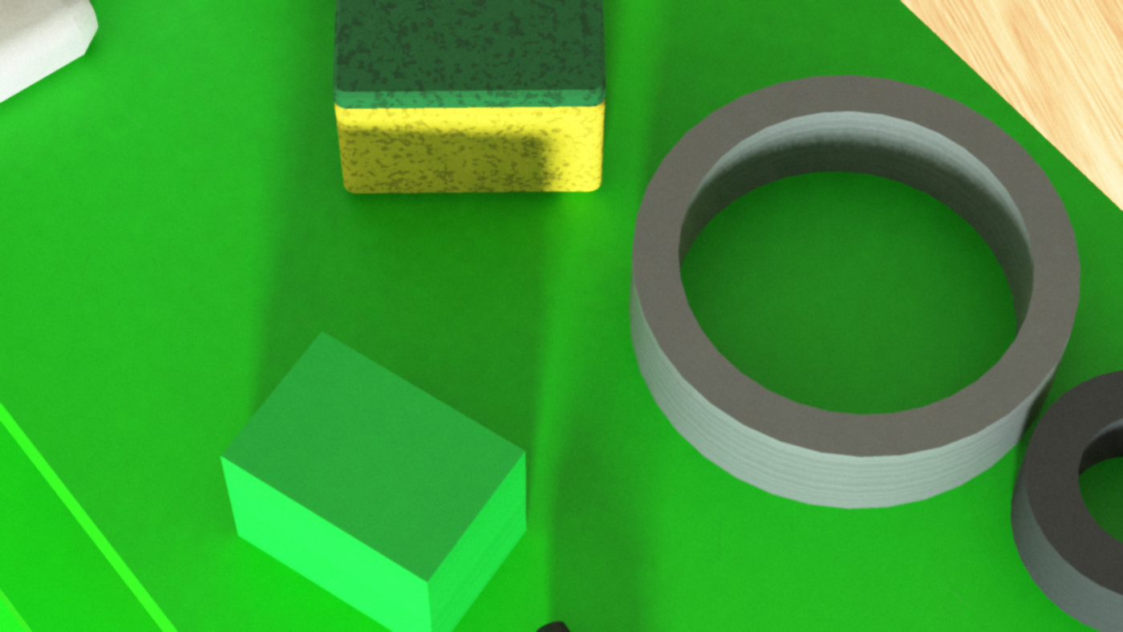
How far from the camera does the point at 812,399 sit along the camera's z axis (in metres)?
0.573

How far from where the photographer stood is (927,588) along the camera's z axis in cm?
55.1

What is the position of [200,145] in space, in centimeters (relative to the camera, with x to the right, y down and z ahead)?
(-8.3, -3.9, 60.5)

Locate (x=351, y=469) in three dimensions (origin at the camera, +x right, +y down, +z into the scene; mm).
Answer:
(-42, 30, 523)

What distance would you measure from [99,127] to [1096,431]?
0.235 m

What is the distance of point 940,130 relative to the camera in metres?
0.580

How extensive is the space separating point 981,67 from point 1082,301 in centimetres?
90.1

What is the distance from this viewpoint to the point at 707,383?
0.548 metres

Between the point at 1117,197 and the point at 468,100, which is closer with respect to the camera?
the point at 468,100

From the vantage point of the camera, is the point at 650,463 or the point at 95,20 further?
the point at 95,20

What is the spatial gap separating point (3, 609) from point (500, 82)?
540 millimetres

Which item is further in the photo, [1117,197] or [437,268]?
[1117,197]

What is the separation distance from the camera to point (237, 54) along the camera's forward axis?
0.618 m

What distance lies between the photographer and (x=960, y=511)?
56.0cm

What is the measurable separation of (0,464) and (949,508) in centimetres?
36.2

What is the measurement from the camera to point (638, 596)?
0.549 metres

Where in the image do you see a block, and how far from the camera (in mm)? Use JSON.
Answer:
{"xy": [376, 490], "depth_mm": 521}

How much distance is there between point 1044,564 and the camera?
1.780ft
